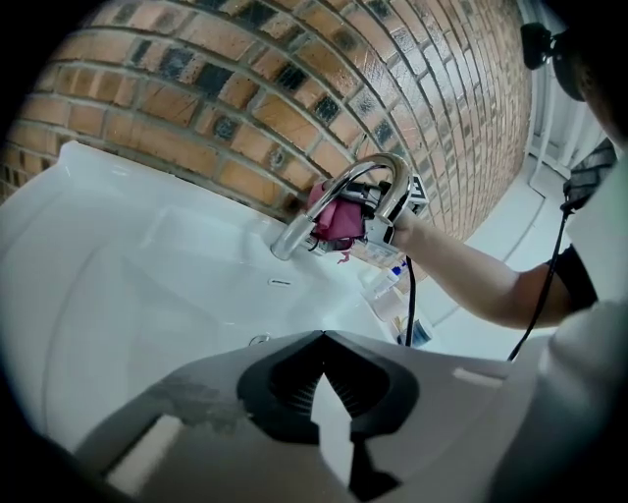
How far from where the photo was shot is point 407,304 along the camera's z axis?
1.349ft

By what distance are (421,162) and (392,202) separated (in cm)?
34.9

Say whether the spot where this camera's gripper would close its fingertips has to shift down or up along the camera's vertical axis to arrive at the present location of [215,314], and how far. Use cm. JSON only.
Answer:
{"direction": "down", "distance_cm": 6.1}

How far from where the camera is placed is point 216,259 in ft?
0.696

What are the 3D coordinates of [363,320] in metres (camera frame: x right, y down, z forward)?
(0.144, 0.203, 0.421)

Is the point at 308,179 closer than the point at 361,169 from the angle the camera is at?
No

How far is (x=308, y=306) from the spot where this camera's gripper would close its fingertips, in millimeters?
270

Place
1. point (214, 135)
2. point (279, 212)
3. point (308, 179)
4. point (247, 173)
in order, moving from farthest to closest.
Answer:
point (279, 212)
point (308, 179)
point (247, 173)
point (214, 135)

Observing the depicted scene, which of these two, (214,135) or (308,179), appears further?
(308,179)

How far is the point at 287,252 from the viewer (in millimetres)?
296

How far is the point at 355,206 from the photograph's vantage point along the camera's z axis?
267 mm

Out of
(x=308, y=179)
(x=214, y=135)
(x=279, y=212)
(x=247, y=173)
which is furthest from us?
(x=279, y=212)

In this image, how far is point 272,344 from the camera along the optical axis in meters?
0.078

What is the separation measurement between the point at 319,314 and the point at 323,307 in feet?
0.094

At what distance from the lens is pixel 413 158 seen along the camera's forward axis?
12.00 inches

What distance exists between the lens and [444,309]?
949 millimetres

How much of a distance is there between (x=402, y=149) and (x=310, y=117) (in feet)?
0.762

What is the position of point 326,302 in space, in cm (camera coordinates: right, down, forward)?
(2.7, 13.0, 39.4)

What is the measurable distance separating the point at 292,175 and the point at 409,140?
0.292m

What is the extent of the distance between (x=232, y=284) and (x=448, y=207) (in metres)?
0.825

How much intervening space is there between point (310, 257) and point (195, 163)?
0.315 m

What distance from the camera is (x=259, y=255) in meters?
0.271

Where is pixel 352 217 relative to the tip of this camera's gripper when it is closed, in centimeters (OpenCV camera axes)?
(6.0, -12.2, 15.7)

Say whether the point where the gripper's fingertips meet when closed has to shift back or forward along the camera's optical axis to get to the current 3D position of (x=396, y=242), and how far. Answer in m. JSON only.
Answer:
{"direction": "forward", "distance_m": 0.131}

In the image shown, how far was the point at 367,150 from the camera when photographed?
267 mm

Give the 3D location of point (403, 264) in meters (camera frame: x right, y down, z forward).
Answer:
(0.301, 0.035, 0.468)

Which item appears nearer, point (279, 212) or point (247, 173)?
point (247, 173)
